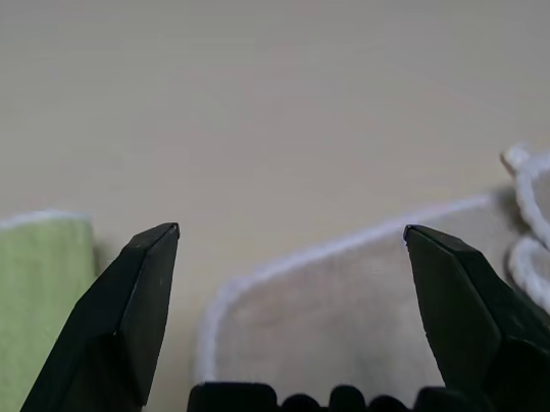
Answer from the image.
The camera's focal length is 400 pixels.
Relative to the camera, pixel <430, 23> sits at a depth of 19.3 inches.
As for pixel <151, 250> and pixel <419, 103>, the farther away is pixel <419, 103>.
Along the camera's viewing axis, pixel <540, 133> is 12.6 inches out.
